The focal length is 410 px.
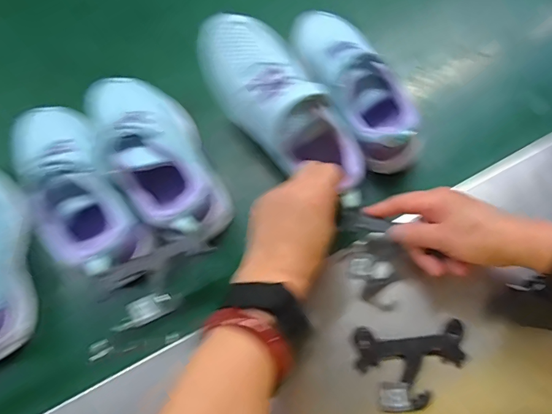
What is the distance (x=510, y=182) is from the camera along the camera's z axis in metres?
0.401

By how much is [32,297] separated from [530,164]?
0.546 m

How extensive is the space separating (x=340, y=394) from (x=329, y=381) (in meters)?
0.019

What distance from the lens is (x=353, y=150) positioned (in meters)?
0.406

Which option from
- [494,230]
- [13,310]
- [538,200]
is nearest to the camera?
[494,230]

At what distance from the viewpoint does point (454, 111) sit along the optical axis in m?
0.471

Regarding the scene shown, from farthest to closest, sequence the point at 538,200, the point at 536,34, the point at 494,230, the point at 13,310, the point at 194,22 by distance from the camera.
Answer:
the point at 194,22, the point at 536,34, the point at 13,310, the point at 538,200, the point at 494,230

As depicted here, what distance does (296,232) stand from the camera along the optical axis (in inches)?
13.35

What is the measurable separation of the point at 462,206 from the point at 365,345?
0.160 meters

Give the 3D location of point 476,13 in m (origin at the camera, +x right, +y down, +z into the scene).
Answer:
(0.321, -0.311, 0.596)

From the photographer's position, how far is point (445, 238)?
33.1cm

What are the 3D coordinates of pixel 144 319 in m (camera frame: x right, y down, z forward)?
(-0.106, 0.094, 0.377)

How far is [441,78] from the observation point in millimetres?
472

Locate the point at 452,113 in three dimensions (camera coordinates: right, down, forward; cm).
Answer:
(21.8, -11.5, 47.2)

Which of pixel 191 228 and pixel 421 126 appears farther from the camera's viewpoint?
pixel 421 126

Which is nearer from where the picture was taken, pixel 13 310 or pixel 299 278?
pixel 299 278

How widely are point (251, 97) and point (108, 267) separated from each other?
20.0cm

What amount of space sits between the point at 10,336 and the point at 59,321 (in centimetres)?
6.7

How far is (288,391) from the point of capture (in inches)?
18.16

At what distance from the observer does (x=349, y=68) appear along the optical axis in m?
0.416

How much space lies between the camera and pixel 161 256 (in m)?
0.403

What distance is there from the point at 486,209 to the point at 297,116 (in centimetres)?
18.9

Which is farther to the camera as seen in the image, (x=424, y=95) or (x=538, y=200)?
(x=424, y=95)
